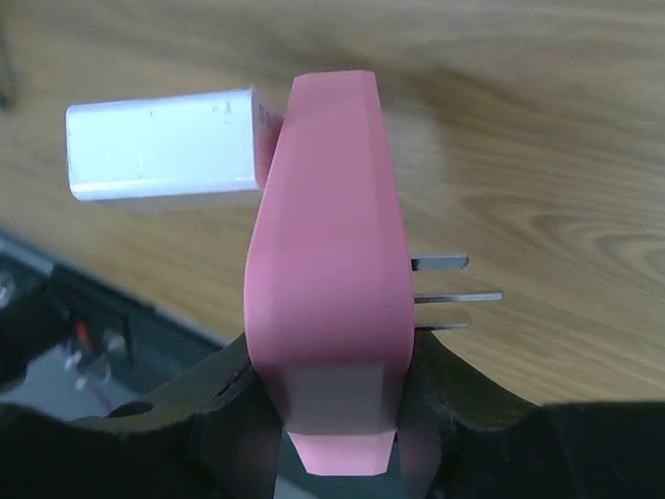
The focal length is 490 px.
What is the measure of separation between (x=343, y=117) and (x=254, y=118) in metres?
0.027

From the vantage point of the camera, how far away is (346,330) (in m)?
0.092

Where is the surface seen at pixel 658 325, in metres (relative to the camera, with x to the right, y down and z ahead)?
(0.155, 0.036, 0.223)

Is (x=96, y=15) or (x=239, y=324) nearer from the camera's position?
(x=96, y=15)

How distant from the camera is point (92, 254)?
1.499ft

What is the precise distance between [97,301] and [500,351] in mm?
384

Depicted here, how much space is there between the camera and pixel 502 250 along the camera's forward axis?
9.75 inches

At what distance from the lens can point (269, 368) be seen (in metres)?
0.096

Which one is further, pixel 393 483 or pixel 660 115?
pixel 393 483

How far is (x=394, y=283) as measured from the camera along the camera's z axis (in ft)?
0.307

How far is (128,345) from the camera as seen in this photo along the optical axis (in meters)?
0.498

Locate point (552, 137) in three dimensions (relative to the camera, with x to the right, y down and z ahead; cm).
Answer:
(9.7, -4.9, 21.0)

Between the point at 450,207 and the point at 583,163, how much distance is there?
0.067 metres

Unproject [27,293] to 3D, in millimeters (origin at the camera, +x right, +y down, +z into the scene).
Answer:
(-304, 44, 504)

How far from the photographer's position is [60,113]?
15.09 inches

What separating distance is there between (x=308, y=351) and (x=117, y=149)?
0.276ft

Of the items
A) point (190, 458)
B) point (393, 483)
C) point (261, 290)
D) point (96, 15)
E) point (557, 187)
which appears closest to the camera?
point (190, 458)

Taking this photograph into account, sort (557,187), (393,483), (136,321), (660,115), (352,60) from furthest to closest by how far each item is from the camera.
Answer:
1. (136,321)
2. (393,483)
3. (352,60)
4. (557,187)
5. (660,115)

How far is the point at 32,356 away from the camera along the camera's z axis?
0.479 metres

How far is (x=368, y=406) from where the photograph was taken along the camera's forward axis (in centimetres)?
11.3

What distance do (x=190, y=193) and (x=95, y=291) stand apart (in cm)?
39.6

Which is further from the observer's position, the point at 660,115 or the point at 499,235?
the point at 499,235

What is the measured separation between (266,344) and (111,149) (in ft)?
0.262
